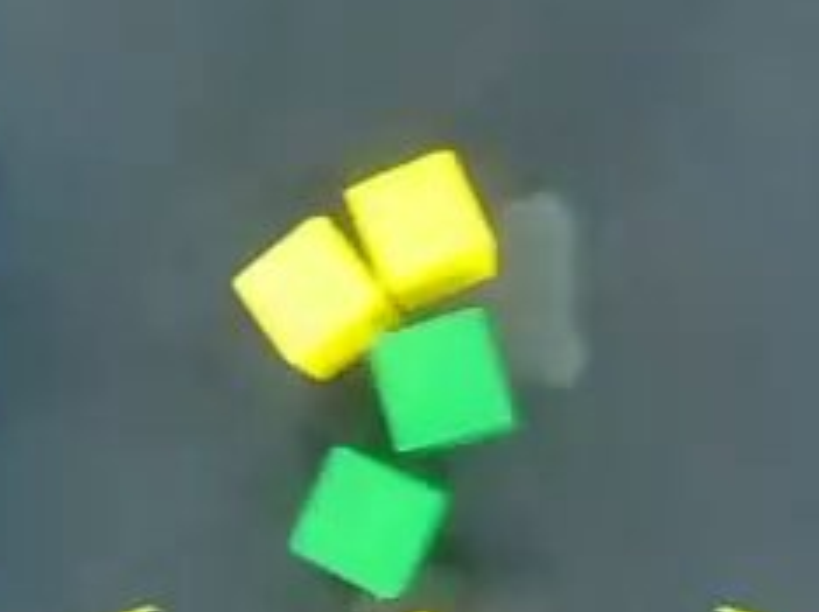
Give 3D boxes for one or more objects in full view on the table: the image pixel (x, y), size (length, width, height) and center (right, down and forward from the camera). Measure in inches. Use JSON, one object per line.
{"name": "yellow cube", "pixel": [309, 292], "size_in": [1.4, 1.2, 1.1], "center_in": [-0.9, 0.0, 8.0]}

